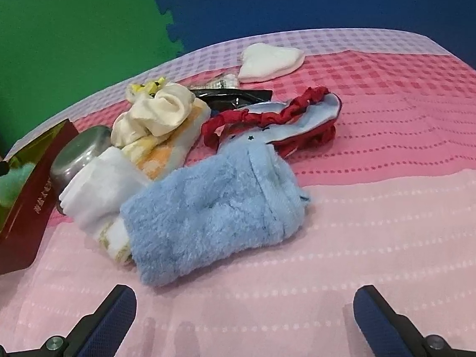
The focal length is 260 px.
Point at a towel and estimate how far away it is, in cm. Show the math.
Pixel: (240, 199)
Opposite edges: (197, 163), (230, 254)
Size in pixels = √((230 - 197)² + (254 - 163)²) = 97 px
Actual size ≈ 6.0 cm
Depth = focal length · actual size / size in pixels = 260 · 6.0 / 97 = 16.1 cm
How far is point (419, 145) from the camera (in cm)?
18.2
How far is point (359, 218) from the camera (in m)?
0.157
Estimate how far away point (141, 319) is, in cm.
14.9
